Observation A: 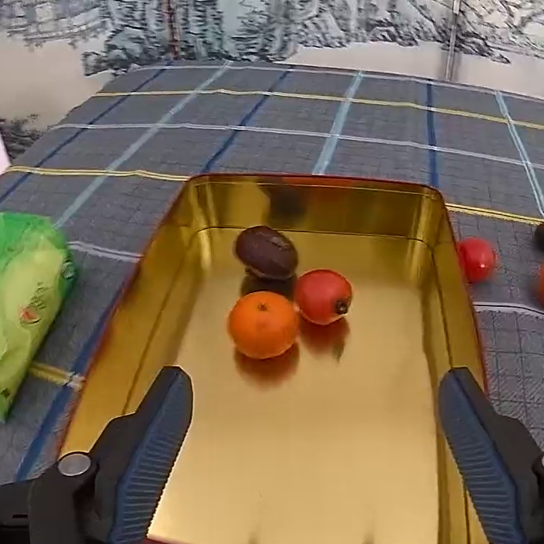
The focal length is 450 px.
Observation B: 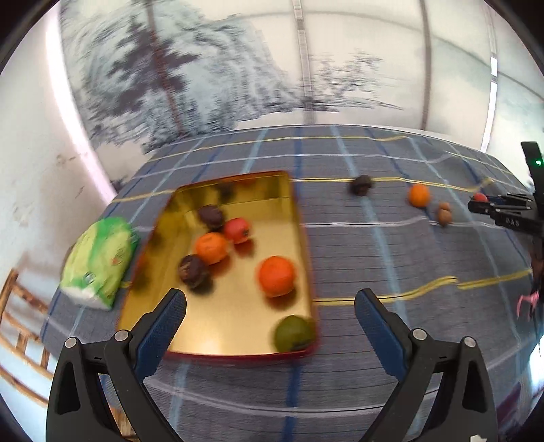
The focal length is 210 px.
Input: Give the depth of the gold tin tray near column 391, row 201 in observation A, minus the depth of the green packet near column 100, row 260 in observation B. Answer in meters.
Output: 0.096m
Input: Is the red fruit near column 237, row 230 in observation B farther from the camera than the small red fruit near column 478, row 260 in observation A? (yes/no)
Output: no
